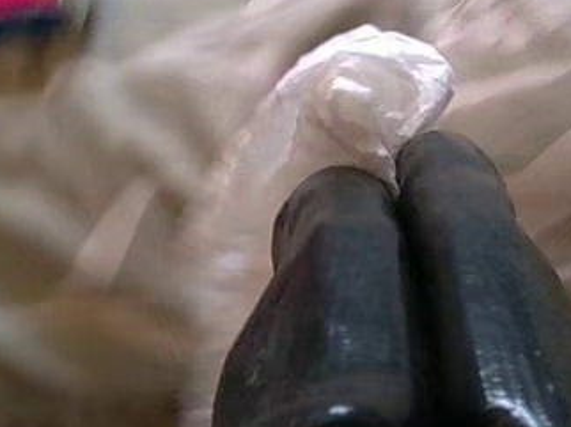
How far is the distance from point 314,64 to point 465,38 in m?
0.101

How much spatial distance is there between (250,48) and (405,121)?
0.114 m

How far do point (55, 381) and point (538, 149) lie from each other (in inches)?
6.97

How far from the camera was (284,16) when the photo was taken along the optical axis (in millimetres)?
206

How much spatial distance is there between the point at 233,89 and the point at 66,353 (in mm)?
104

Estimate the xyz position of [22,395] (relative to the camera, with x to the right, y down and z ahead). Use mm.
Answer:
(-93, 65, 260)

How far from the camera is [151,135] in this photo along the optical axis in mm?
208

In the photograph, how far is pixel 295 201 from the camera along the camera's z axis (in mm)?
88

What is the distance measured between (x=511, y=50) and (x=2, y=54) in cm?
14.3

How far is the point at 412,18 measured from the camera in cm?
20.1

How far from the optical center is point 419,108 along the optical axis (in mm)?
102

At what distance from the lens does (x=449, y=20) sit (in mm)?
199

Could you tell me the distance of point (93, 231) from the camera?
21.7 cm

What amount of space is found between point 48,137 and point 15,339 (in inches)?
2.68

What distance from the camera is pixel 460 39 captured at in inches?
7.80

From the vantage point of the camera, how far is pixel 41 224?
0.715ft

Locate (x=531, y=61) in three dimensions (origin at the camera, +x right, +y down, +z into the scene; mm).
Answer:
(68, -42, 195)

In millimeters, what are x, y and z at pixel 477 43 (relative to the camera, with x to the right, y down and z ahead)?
(54, -47, 197)
